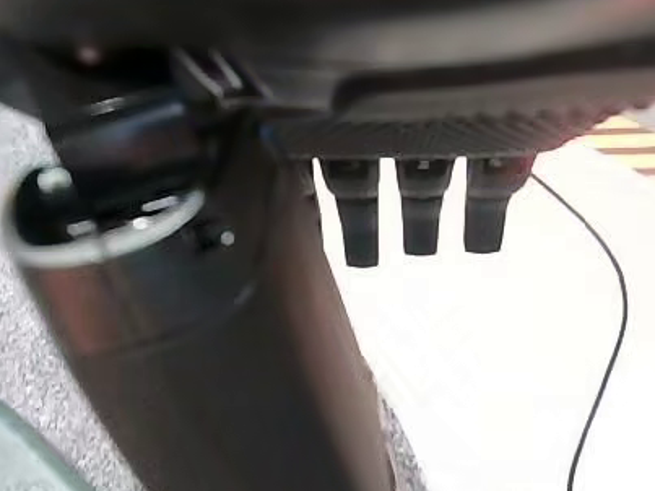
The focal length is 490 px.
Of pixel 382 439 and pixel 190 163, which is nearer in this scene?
pixel 190 163

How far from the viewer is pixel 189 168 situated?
0.176 ft

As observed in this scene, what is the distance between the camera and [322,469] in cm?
6.2

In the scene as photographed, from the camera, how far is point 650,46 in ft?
0.155

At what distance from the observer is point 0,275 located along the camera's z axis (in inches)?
26.42

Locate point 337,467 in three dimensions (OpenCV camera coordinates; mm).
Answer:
(1, 30, 63)

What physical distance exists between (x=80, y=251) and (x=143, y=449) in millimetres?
23

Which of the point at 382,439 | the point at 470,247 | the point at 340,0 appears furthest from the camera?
the point at 470,247

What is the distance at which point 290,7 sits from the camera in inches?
1.83

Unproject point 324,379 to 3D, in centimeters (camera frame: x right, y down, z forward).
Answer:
(0.0, 1.7, 6.1)

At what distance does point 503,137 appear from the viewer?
0.071 metres

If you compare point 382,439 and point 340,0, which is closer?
point 340,0

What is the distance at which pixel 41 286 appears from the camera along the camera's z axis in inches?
1.99

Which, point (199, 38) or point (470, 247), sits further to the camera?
point (470, 247)

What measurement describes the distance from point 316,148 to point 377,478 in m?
0.049

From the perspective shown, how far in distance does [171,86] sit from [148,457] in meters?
0.040

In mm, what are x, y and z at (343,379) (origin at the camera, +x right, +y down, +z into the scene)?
(2, 19, 65)

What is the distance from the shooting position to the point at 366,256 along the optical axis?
0.183m

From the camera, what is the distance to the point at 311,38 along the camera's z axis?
0.159ft

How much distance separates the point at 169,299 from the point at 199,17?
2.7 cm

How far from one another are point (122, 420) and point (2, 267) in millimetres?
745

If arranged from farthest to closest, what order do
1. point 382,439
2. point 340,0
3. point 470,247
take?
point 470,247, point 382,439, point 340,0
